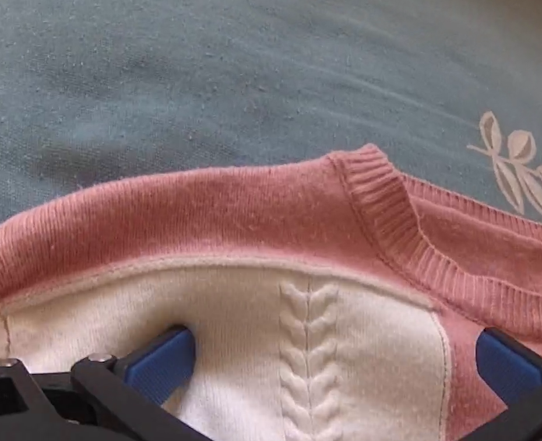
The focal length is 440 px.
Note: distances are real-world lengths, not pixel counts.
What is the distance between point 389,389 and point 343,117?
0.138 meters

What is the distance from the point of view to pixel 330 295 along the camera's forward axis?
0.530 feet

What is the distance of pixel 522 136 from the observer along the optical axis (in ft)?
0.881

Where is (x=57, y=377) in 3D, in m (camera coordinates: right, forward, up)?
(-0.053, 0.091, -0.037)

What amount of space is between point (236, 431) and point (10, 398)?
0.075m

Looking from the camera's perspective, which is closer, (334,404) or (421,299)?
(334,404)

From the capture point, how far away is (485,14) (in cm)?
36.0

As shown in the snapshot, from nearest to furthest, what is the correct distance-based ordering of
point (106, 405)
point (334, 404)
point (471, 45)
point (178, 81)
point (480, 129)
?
point (106, 405) < point (334, 404) < point (178, 81) < point (480, 129) < point (471, 45)

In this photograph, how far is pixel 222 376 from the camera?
138 millimetres

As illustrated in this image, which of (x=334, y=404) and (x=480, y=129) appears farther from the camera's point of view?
(x=480, y=129)

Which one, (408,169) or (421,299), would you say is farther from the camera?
(408,169)

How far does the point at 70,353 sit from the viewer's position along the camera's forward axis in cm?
12.2

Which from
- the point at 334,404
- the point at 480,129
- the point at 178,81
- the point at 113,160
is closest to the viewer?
the point at 334,404

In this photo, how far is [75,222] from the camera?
135mm

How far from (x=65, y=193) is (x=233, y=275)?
0.074 m

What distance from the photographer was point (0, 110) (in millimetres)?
159

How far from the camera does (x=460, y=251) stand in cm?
19.8

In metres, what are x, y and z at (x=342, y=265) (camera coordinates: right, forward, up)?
(0.028, 0.170, -0.018)

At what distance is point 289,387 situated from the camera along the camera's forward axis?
0.466 feet

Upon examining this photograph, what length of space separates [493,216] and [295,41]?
15.2 centimetres

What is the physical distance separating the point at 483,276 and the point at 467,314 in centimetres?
2.6

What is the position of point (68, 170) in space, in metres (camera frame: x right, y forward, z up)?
(-0.082, 0.160, 0.020)

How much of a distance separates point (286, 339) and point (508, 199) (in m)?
0.170
